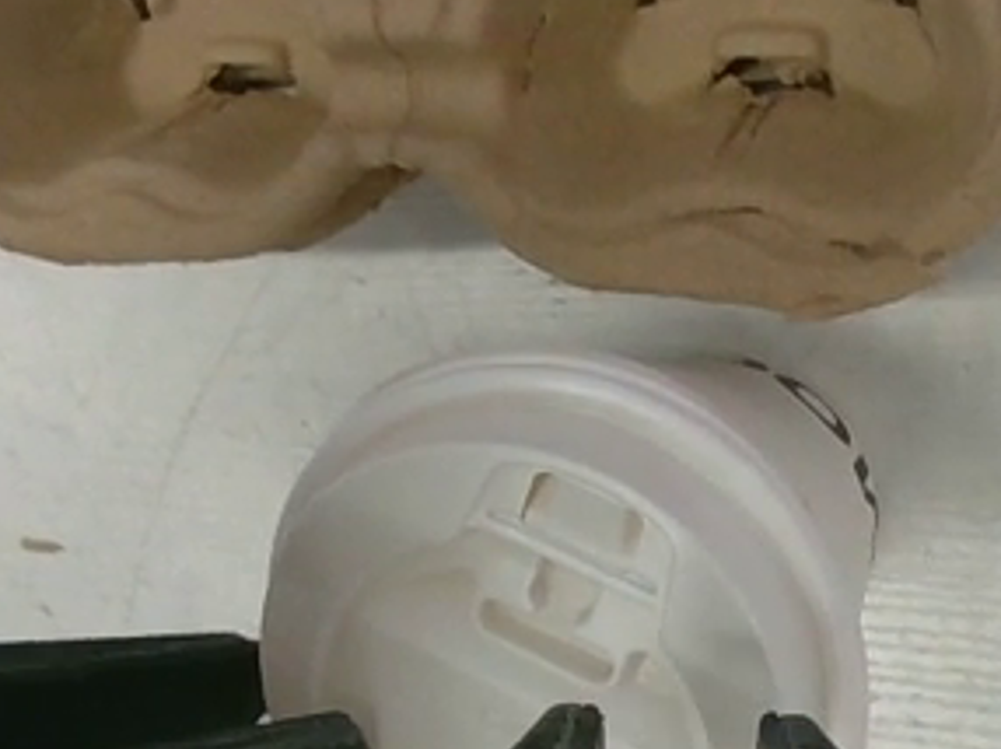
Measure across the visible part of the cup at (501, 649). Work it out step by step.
Actual span ≈ 8.4 cm
Edges: (262, 635), (867, 671)
Span in the image = √((867 - 262)² + (671 - 635)²) = 606 px
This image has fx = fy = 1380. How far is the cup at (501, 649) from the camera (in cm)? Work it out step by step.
Depth = focal length · actual span / span in the image = 1380 · 8.4 / 606 = 19.1 cm
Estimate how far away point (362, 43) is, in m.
0.221
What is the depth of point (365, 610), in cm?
18.6
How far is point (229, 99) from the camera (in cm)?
26.5
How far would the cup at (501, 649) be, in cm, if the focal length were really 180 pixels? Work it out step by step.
Depth = focal length · actual span / span in the image = 180 · 8.4 / 606 = 2.5 cm
